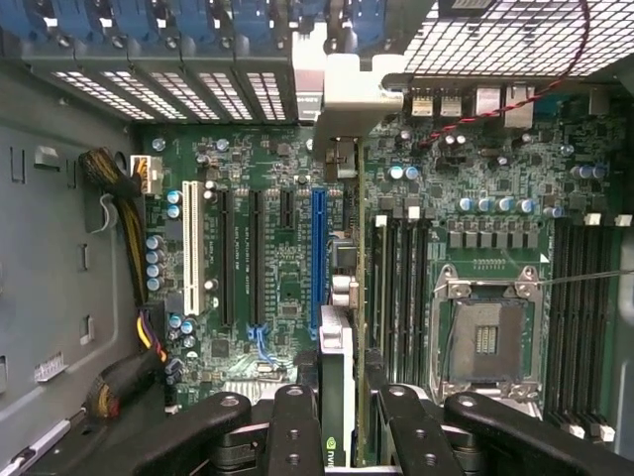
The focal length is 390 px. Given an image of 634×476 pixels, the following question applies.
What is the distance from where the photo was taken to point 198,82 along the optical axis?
173 mm

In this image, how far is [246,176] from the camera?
257 millimetres

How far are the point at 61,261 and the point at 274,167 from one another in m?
0.133

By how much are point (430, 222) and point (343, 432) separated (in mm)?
152

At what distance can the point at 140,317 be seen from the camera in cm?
23.8

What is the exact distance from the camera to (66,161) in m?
0.187

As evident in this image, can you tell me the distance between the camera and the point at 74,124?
192mm

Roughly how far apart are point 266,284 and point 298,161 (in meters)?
0.084

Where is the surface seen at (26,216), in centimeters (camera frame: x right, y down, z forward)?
(-12.1, -1.1, 16.1)

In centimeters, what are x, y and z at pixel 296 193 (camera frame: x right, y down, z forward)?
(-1.3, -3.2, 25.8)

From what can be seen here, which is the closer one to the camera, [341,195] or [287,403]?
[287,403]

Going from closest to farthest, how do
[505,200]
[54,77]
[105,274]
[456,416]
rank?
[456,416], [54,77], [105,274], [505,200]

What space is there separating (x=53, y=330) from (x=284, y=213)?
5.41 inches

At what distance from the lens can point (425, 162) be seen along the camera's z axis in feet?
0.848

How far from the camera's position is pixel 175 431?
0.087m

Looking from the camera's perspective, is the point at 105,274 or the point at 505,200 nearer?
the point at 105,274

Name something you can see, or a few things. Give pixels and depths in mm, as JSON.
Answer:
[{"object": "gpu", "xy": [337, 382], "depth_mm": 134}, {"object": "open processor socket", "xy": [485, 336], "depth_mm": 267}]

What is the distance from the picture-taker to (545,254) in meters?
0.264
